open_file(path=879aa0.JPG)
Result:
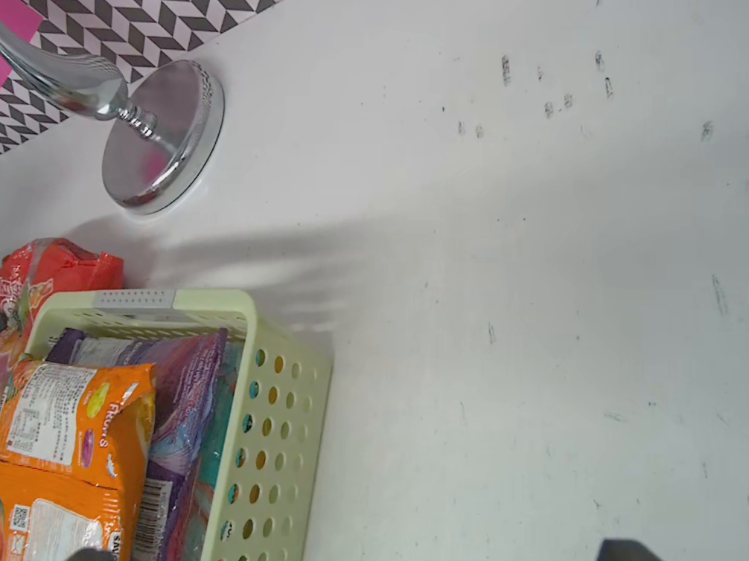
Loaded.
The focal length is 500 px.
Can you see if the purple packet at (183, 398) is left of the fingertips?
yes
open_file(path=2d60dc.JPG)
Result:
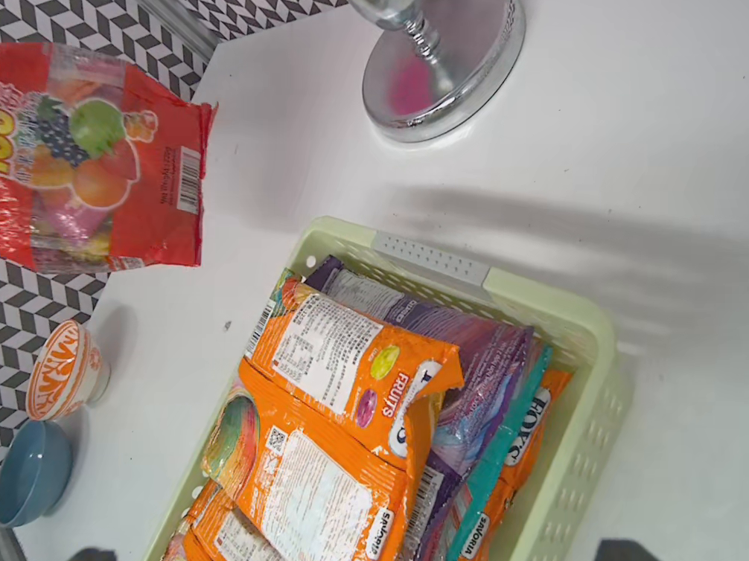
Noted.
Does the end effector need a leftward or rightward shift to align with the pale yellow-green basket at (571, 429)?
right
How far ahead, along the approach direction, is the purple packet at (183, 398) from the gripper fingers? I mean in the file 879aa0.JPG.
16.3 centimetres
